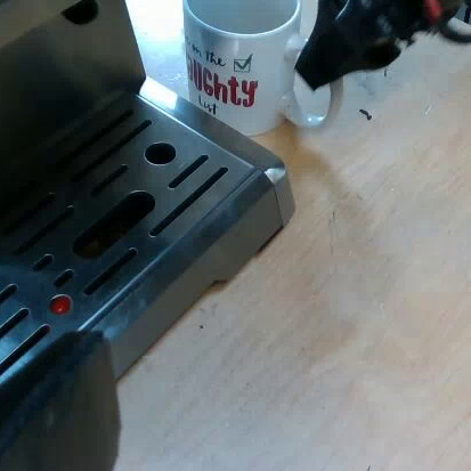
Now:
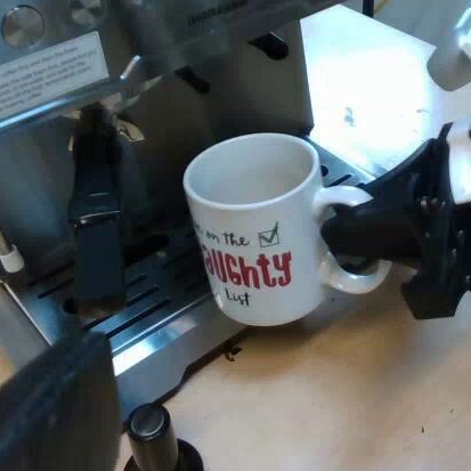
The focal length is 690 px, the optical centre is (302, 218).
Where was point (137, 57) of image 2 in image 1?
out of view
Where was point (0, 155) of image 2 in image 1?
out of view
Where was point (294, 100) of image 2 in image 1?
[115, 51]
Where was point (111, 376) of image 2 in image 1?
on the gripper
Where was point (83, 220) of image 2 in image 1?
out of view
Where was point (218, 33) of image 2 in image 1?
out of view
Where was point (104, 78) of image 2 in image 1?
out of view
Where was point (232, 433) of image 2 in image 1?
out of view
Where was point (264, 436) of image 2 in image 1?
out of view
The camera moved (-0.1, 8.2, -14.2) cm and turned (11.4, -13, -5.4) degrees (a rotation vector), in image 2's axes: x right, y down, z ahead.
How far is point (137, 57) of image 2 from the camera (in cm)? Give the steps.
Match in image 1: out of view, so can't triangulate
Depth ≈ 34.9 cm
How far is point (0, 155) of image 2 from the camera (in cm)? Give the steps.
Match in image 1: out of view, so can't triangulate
Depth ≈ 42.6 cm
